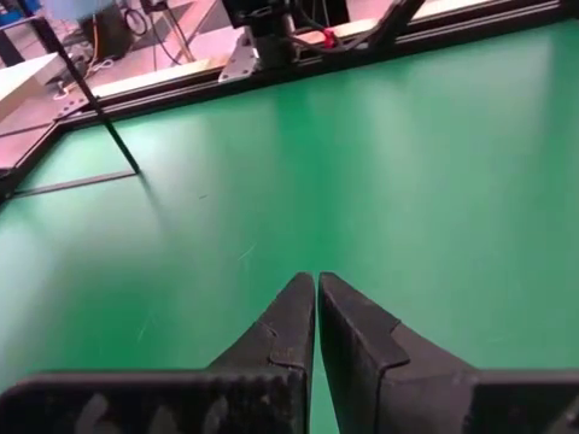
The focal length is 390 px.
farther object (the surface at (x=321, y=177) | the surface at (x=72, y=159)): The surface at (x=72, y=159)
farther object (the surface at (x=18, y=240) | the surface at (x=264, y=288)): The surface at (x=18, y=240)
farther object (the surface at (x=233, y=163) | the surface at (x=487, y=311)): The surface at (x=233, y=163)
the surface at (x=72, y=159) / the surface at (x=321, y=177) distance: 0.373 m
